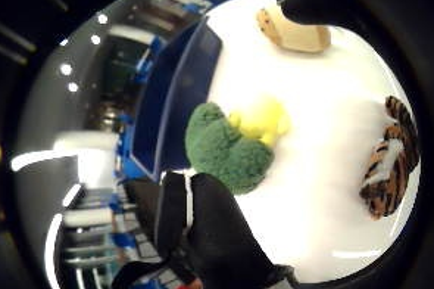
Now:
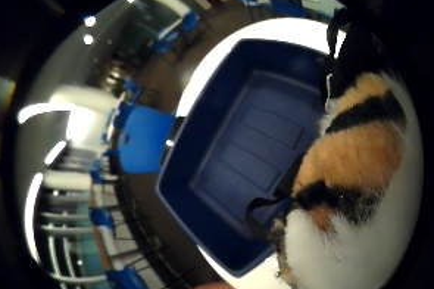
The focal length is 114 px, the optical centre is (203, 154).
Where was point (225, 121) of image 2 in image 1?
[166, 97]
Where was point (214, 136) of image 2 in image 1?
[161, 109]
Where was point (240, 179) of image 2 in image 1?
hidden
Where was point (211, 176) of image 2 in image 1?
hidden
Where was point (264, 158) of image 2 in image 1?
hidden
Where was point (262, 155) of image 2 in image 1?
hidden
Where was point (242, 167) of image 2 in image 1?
hidden
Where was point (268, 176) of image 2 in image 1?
hidden
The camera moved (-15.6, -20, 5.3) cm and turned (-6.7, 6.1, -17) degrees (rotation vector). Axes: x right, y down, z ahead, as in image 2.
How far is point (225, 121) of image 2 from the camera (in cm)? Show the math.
In image 1: (166, 97)
Lens distortion: too large to triangulate
Estimated depth ≈ 28.4 cm
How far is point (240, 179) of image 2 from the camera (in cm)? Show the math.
In image 1: hidden, so can't triangulate
Estimated depth ≈ 23.8 cm
